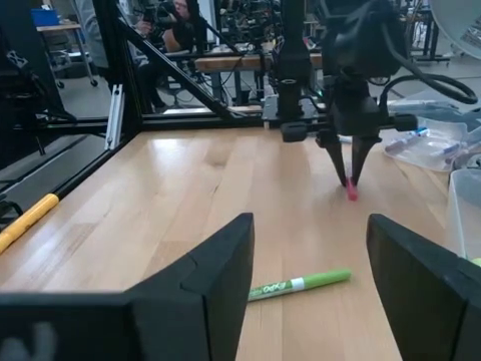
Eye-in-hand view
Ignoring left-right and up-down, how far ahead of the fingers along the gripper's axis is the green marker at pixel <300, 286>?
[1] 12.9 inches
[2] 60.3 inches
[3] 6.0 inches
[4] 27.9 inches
[3] 6.0 inches
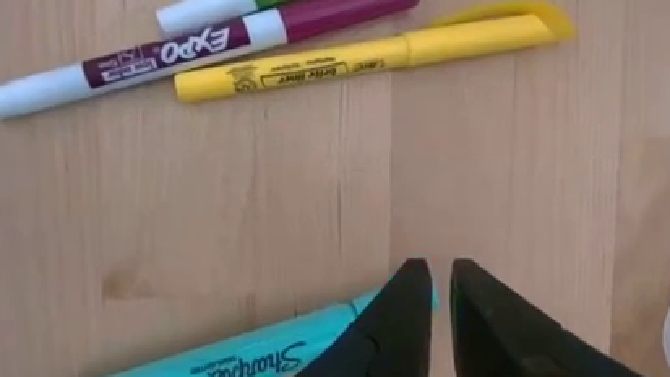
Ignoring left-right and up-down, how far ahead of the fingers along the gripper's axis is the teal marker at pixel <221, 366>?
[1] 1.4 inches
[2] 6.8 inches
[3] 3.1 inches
[1] 1.4 inches
